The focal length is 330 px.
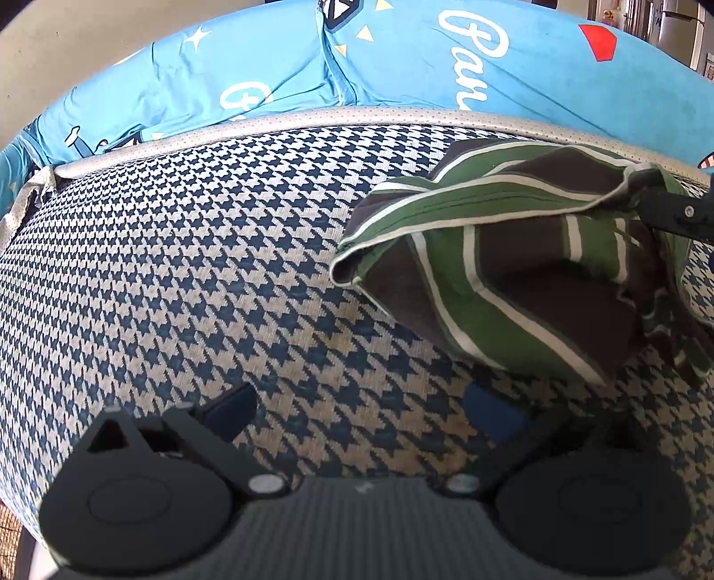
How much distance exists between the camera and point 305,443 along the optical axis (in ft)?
0.53

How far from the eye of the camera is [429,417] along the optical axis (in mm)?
167

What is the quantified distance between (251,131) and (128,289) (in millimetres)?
253

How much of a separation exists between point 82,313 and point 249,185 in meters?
0.21

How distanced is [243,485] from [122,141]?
577mm

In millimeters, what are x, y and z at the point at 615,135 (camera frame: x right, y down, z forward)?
(353, -242, 319)

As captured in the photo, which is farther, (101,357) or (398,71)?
(398,71)

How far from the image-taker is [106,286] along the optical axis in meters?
0.24

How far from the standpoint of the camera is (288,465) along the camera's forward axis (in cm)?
15.6

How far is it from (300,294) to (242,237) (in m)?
0.08

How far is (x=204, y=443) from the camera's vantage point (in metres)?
0.07

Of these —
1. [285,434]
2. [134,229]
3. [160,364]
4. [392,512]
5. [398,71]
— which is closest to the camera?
[392,512]

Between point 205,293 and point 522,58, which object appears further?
point 522,58

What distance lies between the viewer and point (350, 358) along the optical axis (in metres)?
0.19

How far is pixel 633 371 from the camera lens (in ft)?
0.53

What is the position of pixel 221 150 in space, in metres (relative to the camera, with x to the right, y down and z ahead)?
(-0.175, -0.193, 0.347)

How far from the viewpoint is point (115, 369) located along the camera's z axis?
19.3 centimetres

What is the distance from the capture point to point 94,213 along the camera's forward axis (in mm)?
315

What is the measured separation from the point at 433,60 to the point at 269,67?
20.6 centimetres

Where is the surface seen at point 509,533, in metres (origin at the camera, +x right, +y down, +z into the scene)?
(0.025, 0.039, 0.043)

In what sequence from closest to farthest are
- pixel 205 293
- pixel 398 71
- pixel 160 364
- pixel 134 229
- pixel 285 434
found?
1. pixel 285 434
2. pixel 160 364
3. pixel 205 293
4. pixel 134 229
5. pixel 398 71

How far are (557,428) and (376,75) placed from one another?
40.9cm
